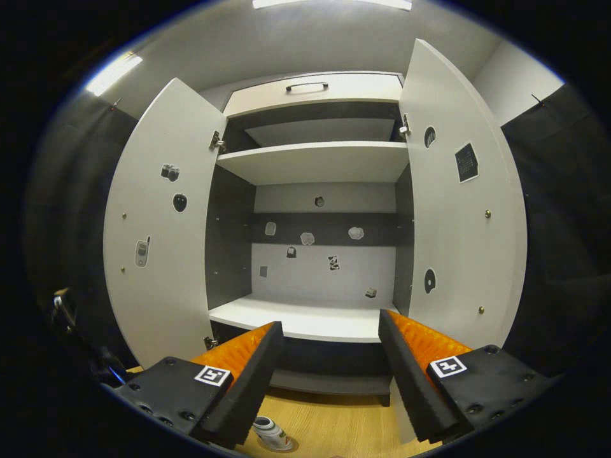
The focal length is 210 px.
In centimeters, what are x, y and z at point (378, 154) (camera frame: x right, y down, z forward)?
(16.0, -19.0, 40.6)

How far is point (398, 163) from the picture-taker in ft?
1.46

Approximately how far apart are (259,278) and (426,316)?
0.57m

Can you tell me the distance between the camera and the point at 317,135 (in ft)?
1.94

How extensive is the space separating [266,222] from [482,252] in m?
0.65

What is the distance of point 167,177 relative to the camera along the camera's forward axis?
0.30 metres

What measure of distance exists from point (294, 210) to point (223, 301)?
398mm

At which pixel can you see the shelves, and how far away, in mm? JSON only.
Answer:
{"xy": [303, 321], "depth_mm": 434}

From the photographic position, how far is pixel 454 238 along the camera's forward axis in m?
0.18

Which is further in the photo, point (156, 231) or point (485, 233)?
point (156, 231)

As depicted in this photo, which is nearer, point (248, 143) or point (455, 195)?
point (455, 195)

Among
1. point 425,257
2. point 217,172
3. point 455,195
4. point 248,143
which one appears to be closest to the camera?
point 455,195

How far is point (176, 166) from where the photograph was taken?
325 millimetres

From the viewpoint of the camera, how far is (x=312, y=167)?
51.3cm

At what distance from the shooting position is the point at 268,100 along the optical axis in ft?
1.43

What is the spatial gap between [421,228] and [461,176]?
15.6cm

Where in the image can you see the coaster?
(290, 443)

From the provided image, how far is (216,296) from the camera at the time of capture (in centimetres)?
47.3

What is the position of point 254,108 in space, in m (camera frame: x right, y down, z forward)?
(-0.142, -0.362, 0.440)
